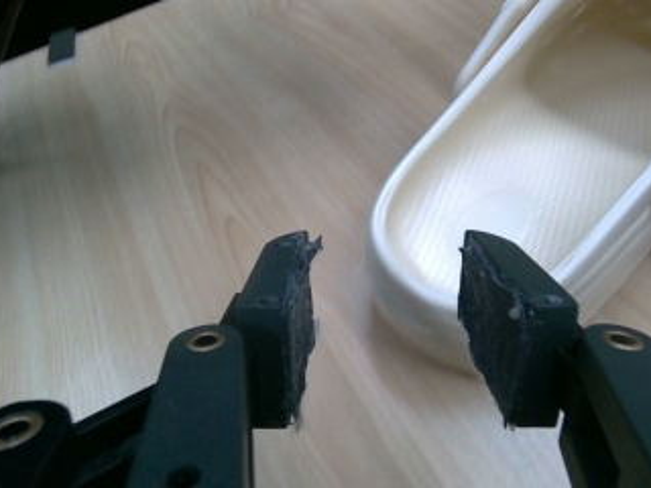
Question: Using depth, how far is the surface at 401,31 from the surface at 125,139 (meters)?
Answer: 0.197

Question: Order the surface at 123,289 and the surface at 381,45 by distance to the camera: which is closest?
Answer: surface at 123,289

Question: Can you see whether the surface at 125,139 or the surface at 133,352 is farther from the camera?
Answer: surface at 125,139

Question: What's the distance from my viewpoint to the surface at 328,371 (meters)?
Answer: 0.178

Question: Let me know whether the surface at 401,31 is farther from the camera than 0.75 metres. Yes or no?
Answer: No.

Question: How far off is the surface at 375,155 from whoever took this picture (meters)?
Answer: 0.240

